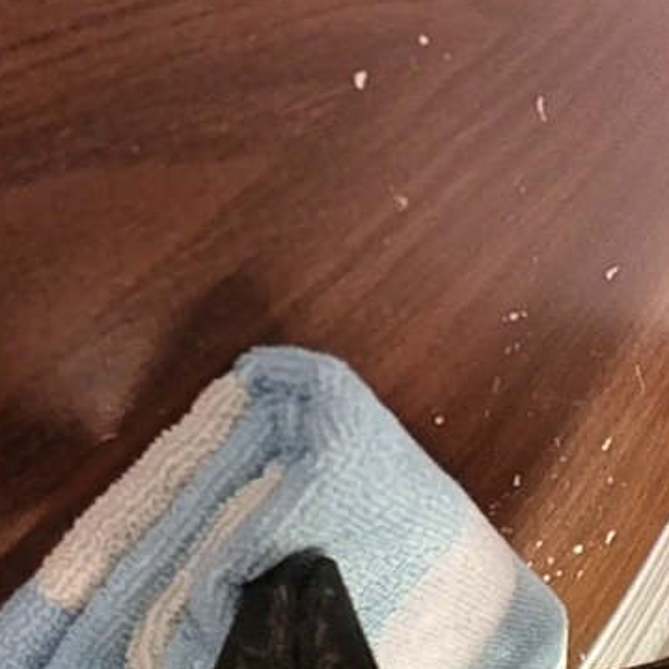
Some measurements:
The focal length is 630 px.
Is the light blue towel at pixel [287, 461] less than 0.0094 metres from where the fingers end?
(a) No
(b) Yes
(a) No
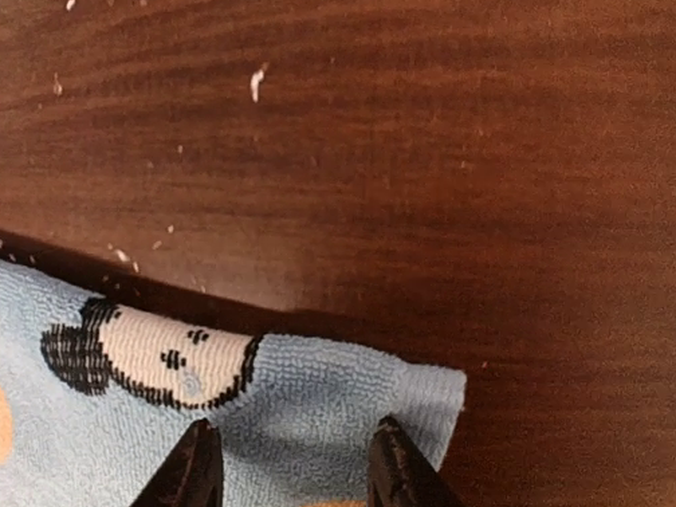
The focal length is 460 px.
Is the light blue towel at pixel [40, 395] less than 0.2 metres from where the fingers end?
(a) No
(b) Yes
(b) Yes
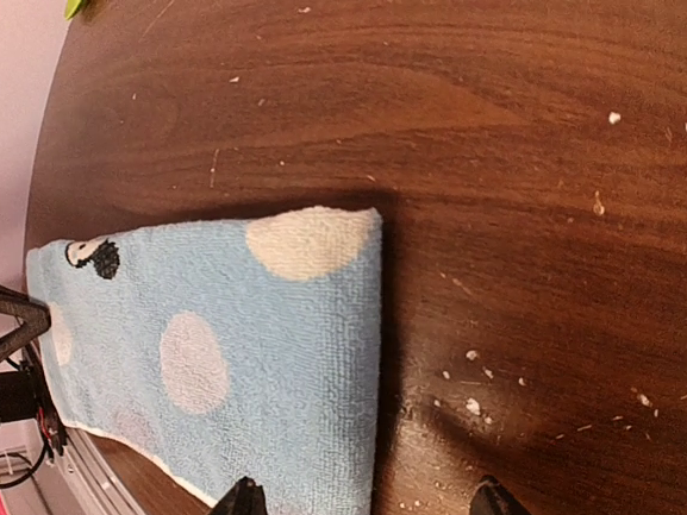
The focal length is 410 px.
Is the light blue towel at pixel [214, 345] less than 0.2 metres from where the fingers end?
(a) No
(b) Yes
(b) Yes
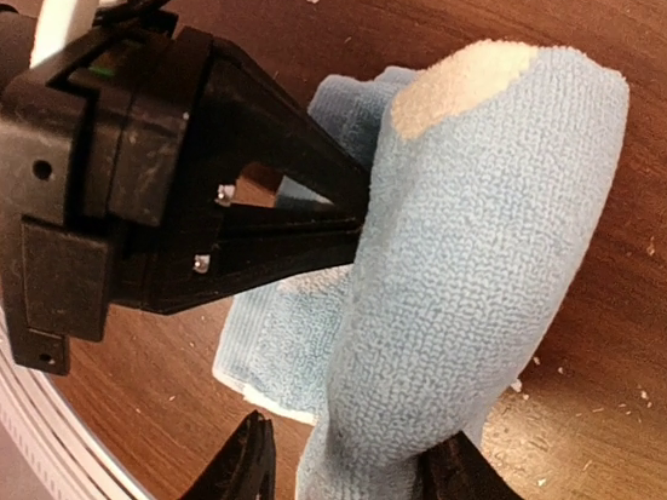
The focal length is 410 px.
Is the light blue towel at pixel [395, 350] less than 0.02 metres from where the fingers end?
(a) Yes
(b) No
(b) No
